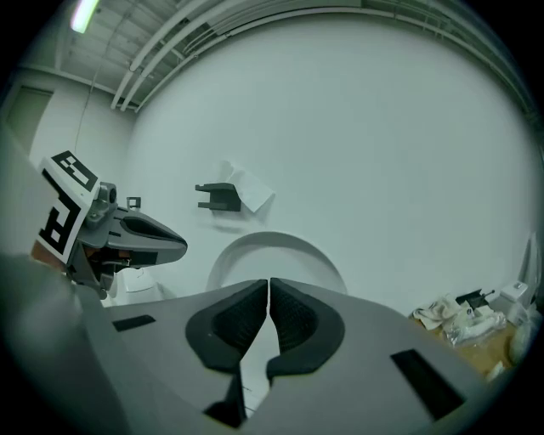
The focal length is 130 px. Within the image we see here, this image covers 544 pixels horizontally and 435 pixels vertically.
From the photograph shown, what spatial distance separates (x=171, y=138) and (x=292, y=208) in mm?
968

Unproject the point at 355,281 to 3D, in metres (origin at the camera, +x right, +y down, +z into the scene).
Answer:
(0.287, 0.223, 0.359)

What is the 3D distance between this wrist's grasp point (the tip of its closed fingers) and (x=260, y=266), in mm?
200

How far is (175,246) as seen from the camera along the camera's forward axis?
5.32 inches

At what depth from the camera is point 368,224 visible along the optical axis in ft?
1.139

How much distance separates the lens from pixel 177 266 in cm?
66.4

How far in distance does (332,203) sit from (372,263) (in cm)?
24.2

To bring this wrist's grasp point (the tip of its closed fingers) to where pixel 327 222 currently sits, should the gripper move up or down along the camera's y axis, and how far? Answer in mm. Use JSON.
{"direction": "up", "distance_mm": 32}

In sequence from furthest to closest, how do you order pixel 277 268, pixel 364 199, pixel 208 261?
pixel 208 261
pixel 364 199
pixel 277 268

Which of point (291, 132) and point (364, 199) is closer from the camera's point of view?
point (364, 199)

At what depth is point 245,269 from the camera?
306 millimetres

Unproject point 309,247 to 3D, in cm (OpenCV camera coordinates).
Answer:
(7.9, 6.4, 24.8)

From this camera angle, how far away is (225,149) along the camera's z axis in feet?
1.704

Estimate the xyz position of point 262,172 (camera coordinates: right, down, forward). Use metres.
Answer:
(-0.030, -0.162, 0.464)

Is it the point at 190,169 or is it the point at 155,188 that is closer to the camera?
the point at 190,169

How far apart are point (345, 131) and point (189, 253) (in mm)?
892

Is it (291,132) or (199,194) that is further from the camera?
(199,194)

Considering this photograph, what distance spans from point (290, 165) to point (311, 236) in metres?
0.254

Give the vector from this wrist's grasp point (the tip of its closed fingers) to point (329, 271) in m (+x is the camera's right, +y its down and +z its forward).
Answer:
(0.124, 0.058, 0.125)

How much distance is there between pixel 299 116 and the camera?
0.408 m

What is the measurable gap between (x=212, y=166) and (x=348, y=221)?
0.595 meters

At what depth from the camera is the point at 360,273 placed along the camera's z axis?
13.94 inches

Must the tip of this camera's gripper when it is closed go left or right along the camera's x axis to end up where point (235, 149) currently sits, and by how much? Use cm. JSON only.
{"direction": "left", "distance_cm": 13.9}

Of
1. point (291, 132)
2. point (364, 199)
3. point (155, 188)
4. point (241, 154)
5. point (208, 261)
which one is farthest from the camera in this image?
point (155, 188)

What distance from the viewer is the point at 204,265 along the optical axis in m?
0.577

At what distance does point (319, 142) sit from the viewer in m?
0.391

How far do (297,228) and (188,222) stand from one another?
0.556 meters
